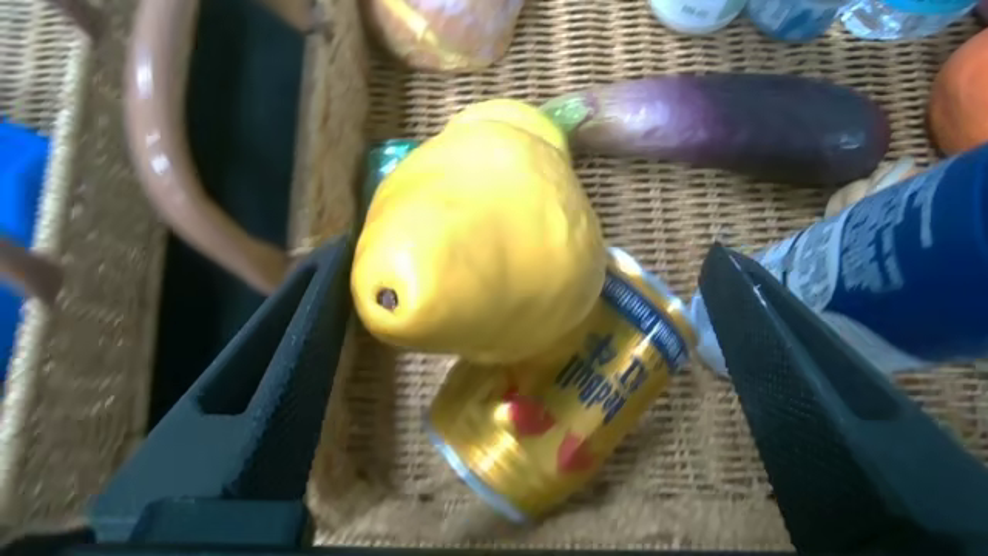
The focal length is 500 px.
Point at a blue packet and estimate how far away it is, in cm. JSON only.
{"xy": [880, 264], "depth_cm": 11.8}
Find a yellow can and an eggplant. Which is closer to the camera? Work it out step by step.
Yellow can: at (564, 403), depth ≈ 16.3 cm
Eggplant: at (726, 125), depth ≈ 21.6 cm
Comparison: 16.3 < 21.6
Closer to the camera: yellow can
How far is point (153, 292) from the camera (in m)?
0.240
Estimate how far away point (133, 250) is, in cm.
22.7
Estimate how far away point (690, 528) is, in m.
0.182
